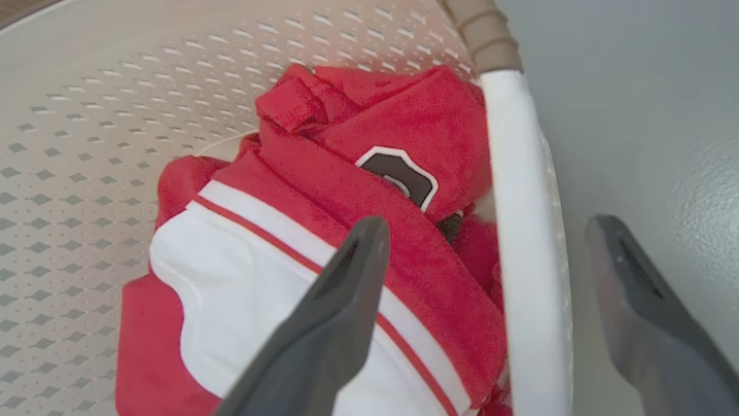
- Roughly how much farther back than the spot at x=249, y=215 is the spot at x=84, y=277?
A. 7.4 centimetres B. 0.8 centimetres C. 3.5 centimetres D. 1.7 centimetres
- A
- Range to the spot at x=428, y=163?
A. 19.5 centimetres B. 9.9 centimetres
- A
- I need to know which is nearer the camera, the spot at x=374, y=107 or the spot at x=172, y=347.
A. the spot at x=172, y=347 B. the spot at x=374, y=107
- B
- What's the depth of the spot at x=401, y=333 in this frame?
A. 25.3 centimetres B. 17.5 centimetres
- B
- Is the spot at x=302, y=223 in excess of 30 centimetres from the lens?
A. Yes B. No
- B
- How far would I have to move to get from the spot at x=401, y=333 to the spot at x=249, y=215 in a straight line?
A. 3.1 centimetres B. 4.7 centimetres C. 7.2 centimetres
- C
